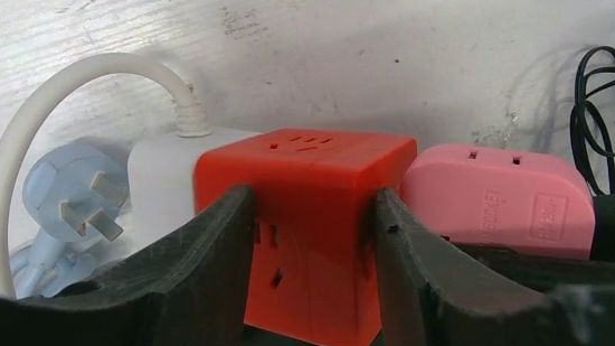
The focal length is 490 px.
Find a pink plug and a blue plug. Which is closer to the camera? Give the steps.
Pink plug: at (491, 196), depth ≈ 14.3 cm
Blue plug: at (76, 181), depth ≈ 18.4 cm
Depths: 14.3 < 18.4
Answer: pink plug
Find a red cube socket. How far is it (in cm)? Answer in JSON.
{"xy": [317, 173], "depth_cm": 13.8}
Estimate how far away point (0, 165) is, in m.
0.194
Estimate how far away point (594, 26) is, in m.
0.246
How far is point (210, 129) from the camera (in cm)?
20.3
